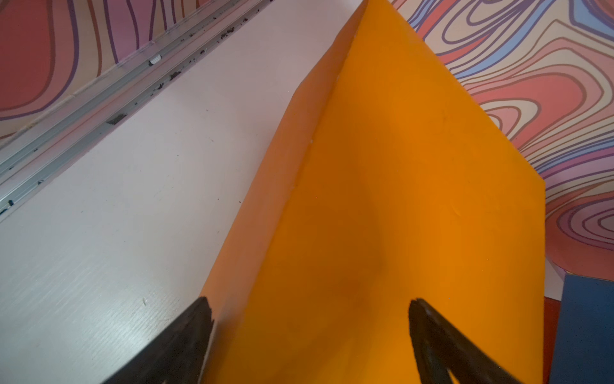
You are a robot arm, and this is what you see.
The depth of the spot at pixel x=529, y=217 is 0.19m.
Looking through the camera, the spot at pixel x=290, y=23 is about 0.31m away.
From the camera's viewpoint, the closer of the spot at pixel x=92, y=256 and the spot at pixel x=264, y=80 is the spot at pixel x=92, y=256.
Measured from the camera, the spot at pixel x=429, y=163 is 0.14m away.
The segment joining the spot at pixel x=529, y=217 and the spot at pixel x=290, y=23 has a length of 0.35m.
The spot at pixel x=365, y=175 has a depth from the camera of 0.11m.
